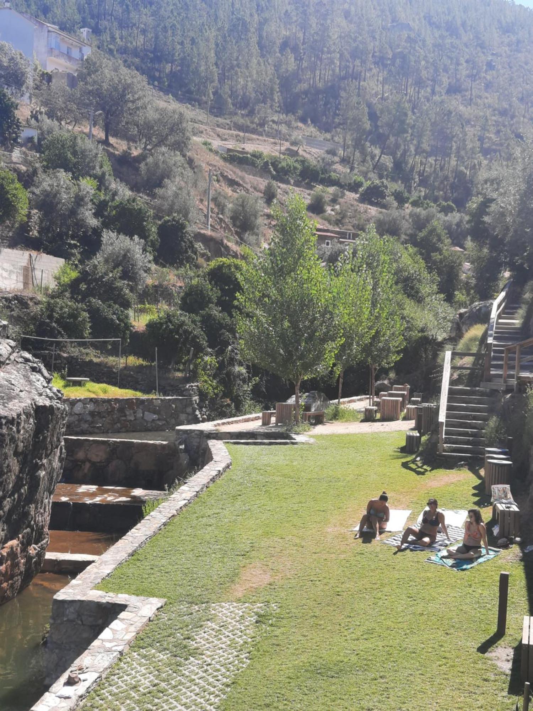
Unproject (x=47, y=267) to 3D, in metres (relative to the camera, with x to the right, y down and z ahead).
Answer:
(-12.62, -5.08, 42.03)

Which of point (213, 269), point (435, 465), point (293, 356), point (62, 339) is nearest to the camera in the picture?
point (435, 465)

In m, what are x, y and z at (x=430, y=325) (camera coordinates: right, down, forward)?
(8.82, -1.61, 39.19)

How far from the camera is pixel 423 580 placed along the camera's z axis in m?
9.30

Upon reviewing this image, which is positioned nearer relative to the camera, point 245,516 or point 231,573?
point 231,573

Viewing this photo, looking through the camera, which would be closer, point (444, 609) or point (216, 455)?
point (444, 609)

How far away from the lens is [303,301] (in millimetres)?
23781

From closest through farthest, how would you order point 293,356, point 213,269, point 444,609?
point 444,609, point 293,356, point 213,269

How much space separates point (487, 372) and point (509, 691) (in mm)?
12601

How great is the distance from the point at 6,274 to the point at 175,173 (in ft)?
101

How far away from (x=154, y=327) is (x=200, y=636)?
1101 inches

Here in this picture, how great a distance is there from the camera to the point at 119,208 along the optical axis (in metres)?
51.5

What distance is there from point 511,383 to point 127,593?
1110 cm

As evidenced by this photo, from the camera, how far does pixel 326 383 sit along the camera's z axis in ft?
120

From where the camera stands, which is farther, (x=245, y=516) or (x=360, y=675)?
(x=245, y=516)

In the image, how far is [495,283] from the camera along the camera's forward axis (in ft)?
132

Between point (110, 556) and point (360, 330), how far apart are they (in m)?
19.6

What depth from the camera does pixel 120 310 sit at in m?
37.6

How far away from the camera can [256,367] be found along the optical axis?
128 ft

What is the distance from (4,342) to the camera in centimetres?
1431

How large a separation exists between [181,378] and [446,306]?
1879 centimetres

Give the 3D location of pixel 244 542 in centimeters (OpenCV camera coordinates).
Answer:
(-33, 284, 1109)

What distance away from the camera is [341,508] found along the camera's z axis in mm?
12703
